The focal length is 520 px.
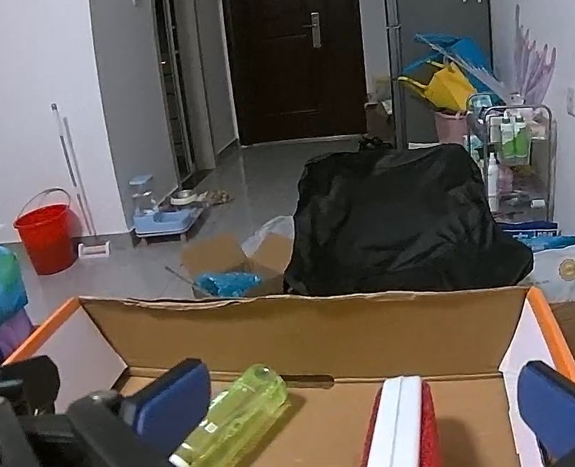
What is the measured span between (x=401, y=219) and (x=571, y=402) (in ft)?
4.195

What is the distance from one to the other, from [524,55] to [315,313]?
201.3 centimetres

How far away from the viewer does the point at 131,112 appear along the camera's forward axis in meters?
2.862

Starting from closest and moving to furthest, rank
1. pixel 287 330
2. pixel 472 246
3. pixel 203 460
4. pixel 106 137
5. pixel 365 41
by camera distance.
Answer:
pixel 203 460, pixel 287 330, pixel 472 246, pixel 106 137, pixel 365 41

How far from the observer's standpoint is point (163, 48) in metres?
3.428

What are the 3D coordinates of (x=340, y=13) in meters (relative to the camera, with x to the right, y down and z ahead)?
(0.411, -1.888, 4.222)

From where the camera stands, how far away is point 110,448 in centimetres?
7.3

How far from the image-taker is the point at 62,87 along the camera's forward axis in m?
2.486

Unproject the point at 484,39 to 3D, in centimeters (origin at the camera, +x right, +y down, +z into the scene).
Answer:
(103.0, -106.0, 254.7)

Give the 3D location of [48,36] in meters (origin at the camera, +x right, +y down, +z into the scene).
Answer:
(-1.272, -1.008, 2.393)

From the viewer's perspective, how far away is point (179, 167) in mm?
3652

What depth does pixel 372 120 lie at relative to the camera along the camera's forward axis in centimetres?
425.8

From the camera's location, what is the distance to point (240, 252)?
195.4cm

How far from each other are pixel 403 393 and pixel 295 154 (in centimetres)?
403.3

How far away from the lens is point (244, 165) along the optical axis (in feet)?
13.386

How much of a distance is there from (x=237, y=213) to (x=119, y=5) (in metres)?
1.406

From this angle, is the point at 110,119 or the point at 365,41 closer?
the point at 110,119

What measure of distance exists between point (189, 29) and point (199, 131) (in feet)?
2.594

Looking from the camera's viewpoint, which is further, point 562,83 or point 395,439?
point 562,83

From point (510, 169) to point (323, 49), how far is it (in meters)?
3.040

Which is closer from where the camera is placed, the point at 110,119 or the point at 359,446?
the point at 359,446

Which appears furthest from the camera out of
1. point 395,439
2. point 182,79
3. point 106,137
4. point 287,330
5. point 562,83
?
point 182,79

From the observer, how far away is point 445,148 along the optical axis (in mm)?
1331
